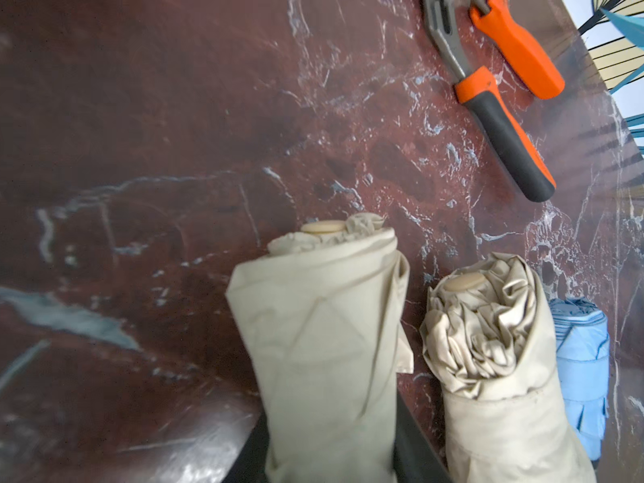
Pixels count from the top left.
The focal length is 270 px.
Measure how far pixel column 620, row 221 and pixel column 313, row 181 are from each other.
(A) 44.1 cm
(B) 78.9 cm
(A)

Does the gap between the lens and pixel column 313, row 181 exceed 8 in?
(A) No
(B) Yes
(A)

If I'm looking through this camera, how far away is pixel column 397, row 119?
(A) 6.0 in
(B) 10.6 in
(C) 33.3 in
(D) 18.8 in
(A)

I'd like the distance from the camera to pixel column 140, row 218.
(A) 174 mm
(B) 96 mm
(B)

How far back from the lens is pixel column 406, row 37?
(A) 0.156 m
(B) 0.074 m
(A)

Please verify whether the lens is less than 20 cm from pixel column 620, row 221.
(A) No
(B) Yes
(A)

